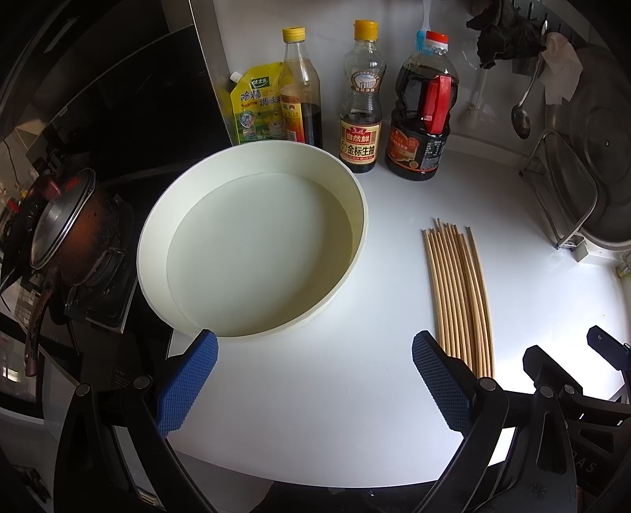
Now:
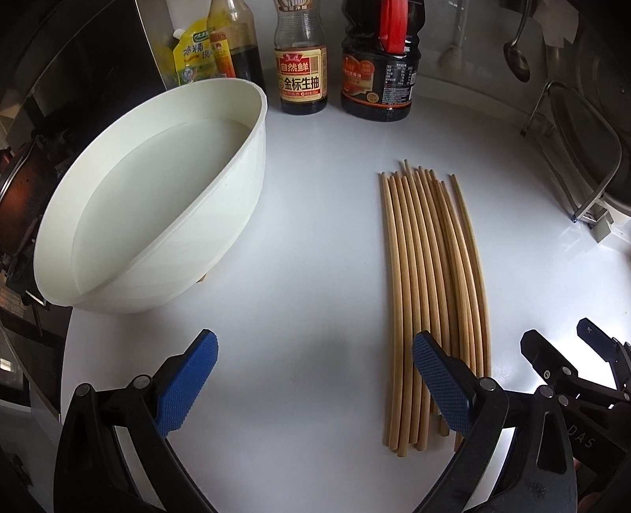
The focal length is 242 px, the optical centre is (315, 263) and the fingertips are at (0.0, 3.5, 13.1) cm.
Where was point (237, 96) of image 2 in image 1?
[316, 162]
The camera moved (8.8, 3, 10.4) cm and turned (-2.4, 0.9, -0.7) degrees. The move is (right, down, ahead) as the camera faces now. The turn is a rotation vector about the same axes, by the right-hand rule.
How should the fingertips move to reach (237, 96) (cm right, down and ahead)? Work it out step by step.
Same point in image 1: (316, 162)
Lens distortion: too large to triangulate
Depth by eye ~ 21.0 cm
Right of the camera ~ -8.6 cm
Down from the camera ~ -18.4 cm
From the fingertips = (right, down, depth) - fingertips = (-8.6, -18.4, 21.0) - (0.0, 3.5, 13.1) = (-8.6, -21.9, 7.9) cm
Between the fingers? no
